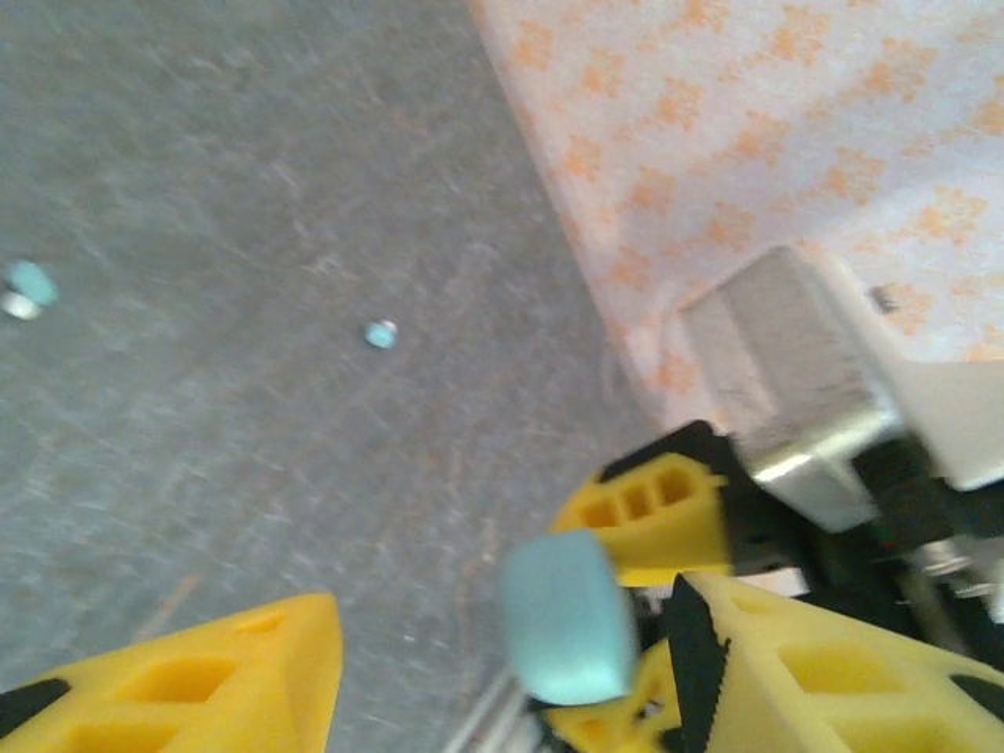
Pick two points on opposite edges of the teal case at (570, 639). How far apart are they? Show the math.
Physical size: about 3.9 cm
Edges: (555, 534), (580, 703)
Apparent size = sqrt((580 - 555)^2 + (703 - 534)^2) = 171 px
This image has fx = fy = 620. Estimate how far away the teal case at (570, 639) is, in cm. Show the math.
Distance = focal length * physical size / apparent size = 620 * 3.9 / 171 = 14.1 cm
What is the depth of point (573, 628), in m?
0.139
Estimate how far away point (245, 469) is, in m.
0.358
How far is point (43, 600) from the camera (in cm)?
27.2
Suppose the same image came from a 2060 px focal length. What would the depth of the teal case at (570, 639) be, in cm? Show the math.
Distance = focal length * physical size / apparent size = 2060 * 3.9 / 171 = 47.0 cm
